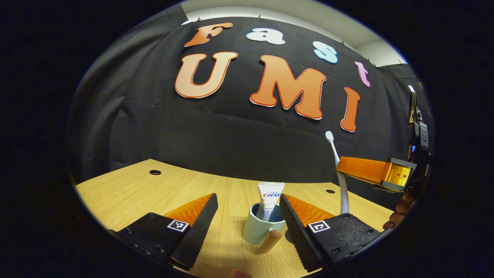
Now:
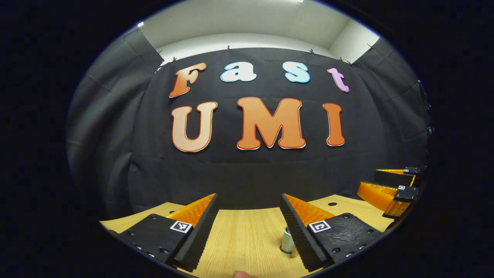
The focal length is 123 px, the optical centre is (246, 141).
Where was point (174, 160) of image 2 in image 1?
[170, 107]
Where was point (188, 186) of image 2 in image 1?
[179, 139]
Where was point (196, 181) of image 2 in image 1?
[189, 133]
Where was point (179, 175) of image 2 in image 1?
[172, 124]
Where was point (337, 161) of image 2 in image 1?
[345, 148]
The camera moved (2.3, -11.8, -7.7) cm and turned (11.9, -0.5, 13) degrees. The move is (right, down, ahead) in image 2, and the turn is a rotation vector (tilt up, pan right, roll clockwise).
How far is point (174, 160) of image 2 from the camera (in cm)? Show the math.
Same point in image 1: (170, 107)
Lens distortion: too large to triangulate
Depth ≈ 60.5 cm
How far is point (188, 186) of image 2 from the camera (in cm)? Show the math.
Same point in image 1: (179, 139)
Lens distortion: too large to triangulate
Depth ≈ 59.1 cm
